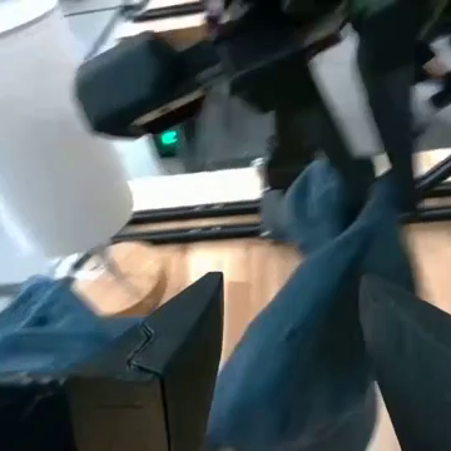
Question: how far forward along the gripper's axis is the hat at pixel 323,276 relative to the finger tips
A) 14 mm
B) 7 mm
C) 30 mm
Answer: C) 30 mm

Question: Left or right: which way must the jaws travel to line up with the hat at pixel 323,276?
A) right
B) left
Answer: A) right

